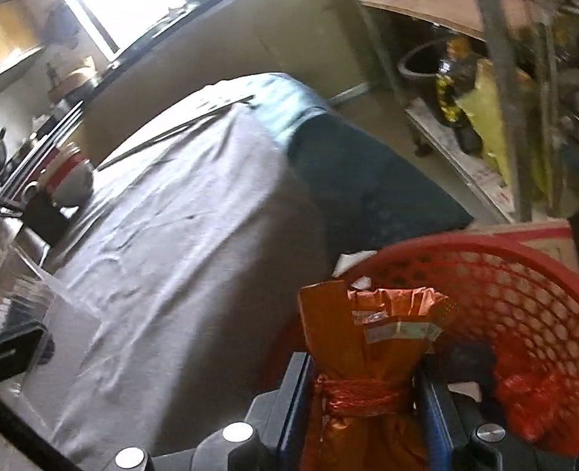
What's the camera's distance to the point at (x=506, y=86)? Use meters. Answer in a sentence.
The range from the camera to the point at (x=506, y=86) is 0.394 meters.

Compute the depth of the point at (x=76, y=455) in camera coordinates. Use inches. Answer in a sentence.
From where the picture was taken, the point at (x=76, y=455) is about 9.3 inches away.

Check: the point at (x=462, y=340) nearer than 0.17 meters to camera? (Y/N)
N

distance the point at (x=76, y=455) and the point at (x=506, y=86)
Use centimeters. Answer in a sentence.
The actual distance between the point at (x=76, y=455) and the point at (x=506, y=86) is close to 62.1 centimeters.

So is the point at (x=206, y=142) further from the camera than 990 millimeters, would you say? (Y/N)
N

